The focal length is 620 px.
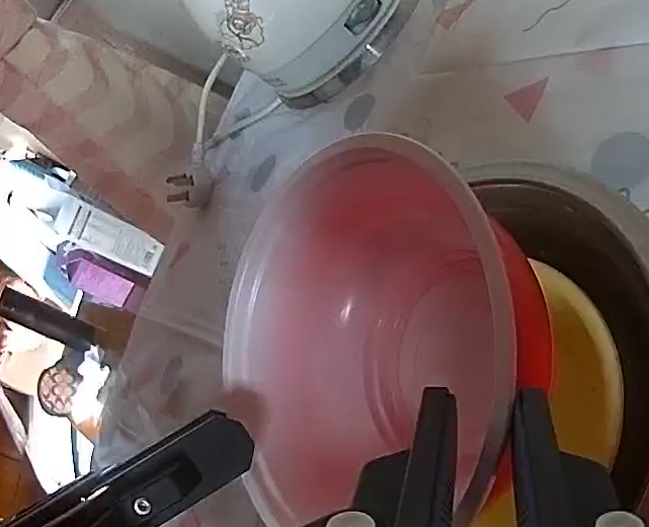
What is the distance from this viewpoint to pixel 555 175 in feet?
0.645

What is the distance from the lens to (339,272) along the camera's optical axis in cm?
20.3

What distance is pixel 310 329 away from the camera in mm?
207

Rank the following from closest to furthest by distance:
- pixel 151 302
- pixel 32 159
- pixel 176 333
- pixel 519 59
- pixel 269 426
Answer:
pixel 269 426, pixel 519 59, pixel 176 333, pixel 151 302, pixel 32 159

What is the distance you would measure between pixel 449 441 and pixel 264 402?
0.109 m

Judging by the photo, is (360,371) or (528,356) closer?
(528,356)

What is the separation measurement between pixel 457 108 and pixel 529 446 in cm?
26.8

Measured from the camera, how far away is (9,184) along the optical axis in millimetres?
1585

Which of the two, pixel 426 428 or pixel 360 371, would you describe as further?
pixel 360 371

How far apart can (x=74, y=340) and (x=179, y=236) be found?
0.860m

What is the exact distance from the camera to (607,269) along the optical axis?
0.583ft

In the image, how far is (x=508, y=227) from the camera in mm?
216

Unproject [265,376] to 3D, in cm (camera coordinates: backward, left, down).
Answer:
(-20.6, 2.0, 3.7)

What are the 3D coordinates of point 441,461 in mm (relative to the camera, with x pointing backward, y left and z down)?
(-99, -18, 33)

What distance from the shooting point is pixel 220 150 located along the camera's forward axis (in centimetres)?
56.8

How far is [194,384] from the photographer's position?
43.1 centimetres

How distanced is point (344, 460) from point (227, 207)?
33.1cm

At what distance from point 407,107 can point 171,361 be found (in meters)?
0.262

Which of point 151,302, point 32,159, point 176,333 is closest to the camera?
point 176,333

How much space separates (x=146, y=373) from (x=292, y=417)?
329 mm

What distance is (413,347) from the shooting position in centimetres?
20.3

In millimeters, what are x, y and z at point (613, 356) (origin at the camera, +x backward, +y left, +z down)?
(-168, -84, 28)

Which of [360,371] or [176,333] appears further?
[176,333]
